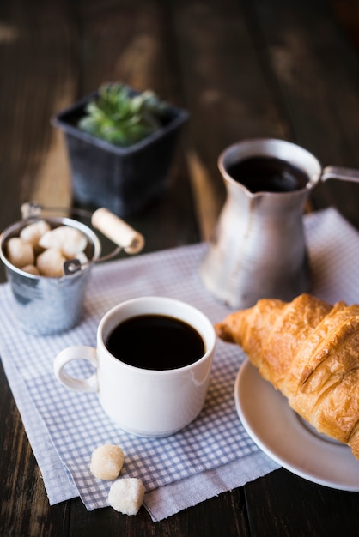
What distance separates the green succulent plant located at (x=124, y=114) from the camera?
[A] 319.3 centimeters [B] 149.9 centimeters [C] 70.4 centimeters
[C]

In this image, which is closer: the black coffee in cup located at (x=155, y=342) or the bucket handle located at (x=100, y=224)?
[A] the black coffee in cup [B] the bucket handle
[A]

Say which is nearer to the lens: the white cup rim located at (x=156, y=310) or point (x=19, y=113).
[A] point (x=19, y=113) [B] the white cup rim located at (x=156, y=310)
[B]

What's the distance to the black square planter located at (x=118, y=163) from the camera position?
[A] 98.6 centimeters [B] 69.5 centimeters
[B]

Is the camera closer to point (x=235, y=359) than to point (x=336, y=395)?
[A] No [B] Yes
[A]

